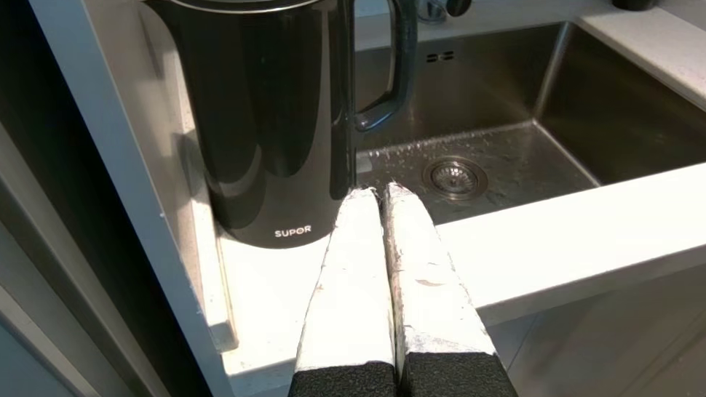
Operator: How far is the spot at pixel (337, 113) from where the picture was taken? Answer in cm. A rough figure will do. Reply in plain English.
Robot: Somewhere near 39 centimetres.
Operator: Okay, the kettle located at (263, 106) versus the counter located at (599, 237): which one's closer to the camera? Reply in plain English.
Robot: The closer one is the kettle.
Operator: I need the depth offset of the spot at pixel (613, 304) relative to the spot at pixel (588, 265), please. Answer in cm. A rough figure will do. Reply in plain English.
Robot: The spot at pixel (613, 304) is farther by 9 centimetres.
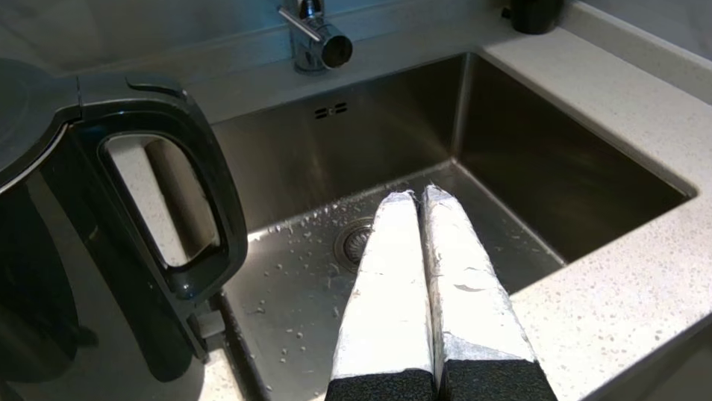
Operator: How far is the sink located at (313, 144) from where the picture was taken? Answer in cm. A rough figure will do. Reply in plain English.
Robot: Somewhere near 72 centimetres.
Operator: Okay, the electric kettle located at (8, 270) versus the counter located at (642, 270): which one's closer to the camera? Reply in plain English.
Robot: The closer one is the electric kettle.
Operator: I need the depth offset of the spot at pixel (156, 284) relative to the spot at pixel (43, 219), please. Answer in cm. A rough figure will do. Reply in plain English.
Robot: The spot at pixel (156, 284) is farther by 8 centimetres.
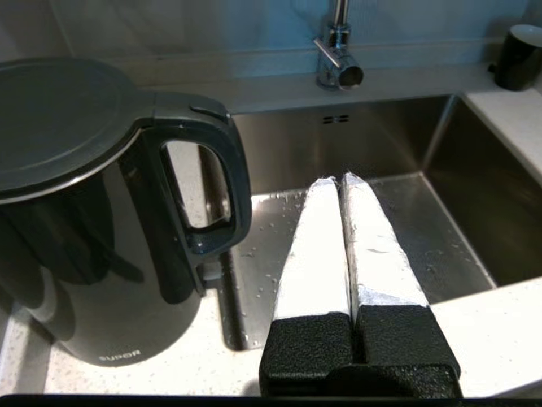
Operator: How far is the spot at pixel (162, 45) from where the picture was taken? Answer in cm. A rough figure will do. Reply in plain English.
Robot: Somewhere near 61 centimetres.
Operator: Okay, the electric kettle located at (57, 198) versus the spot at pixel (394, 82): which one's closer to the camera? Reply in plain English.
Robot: The closer one is the electric kettle located at (57, 198).
